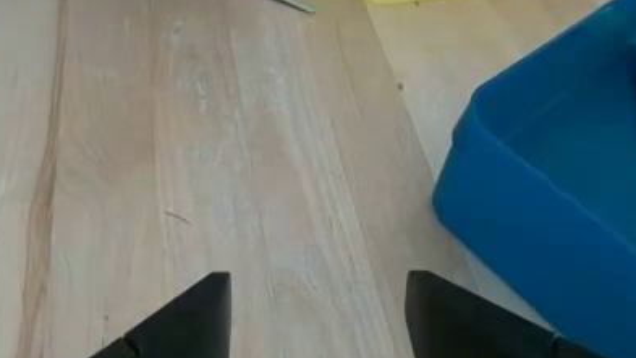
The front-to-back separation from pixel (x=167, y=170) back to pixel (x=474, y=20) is 12 centimetres.
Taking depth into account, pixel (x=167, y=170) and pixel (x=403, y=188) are 12 centimetres apart.
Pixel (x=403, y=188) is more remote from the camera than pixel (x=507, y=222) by 4 centimetres.
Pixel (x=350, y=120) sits 29 centimetres from the camera.
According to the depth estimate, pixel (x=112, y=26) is 30 centimetres from the camera.
